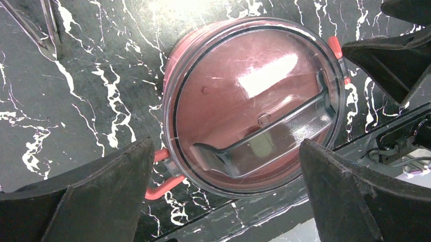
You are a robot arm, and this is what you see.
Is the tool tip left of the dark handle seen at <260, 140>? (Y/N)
Y
